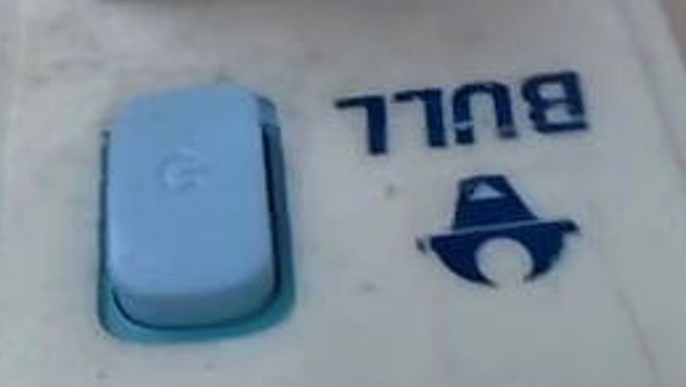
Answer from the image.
[request] To move the blue switch off the picture by the shortest route, should it be slid left or right? Answer in JSON.
[reply] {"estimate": "left"}
[request] Dragging a cursor across the photo from the right edge to the left edge, which would it pass first, the blue switch or the white charger? Answer in JSON.
[reply] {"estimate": "the white charger"}
